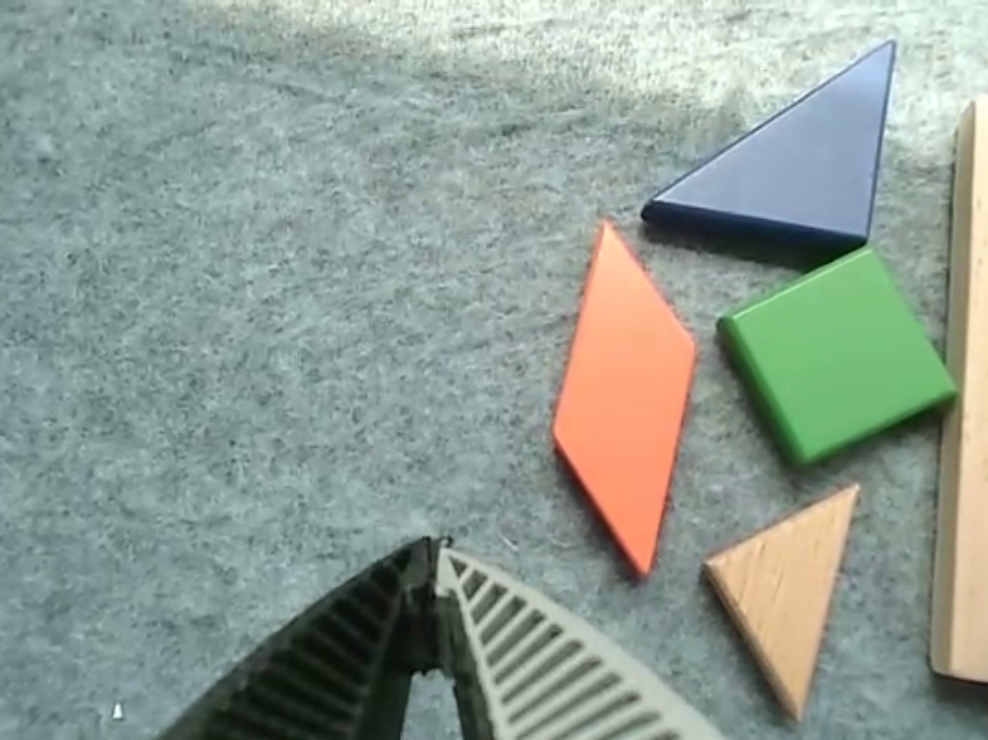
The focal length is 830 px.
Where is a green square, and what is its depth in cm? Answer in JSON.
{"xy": [836, 353], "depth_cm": 17.0}
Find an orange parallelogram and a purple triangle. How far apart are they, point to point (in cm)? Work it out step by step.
Orange parallelogram: at (625, 392), depth ≈ 17.1 cm
Purple triangle: at (794, 158), depth ≈ 17.7 cm
Difference across the image ≈ 6.2 cm
Depth difference = 17.7 − 17.1 = 0.6 cm
Distance = √(difference across the image² + depth difference²) = √(6.2² + 0.6²) = 6.2 cm
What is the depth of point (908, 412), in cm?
16.7
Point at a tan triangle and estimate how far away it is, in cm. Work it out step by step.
Pixel: (788, 579)
Opposite edges: (704, 571), (829, 602)
Size in the image = √((829 − 704)² + (602 − 571)²) = 129 px
True size ≈ 2.4 cm
Distance = focal length × true size / size in the image = 830 × 2.4 / 129 = 15.4 cm
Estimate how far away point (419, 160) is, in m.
0.19
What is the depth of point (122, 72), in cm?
20.3
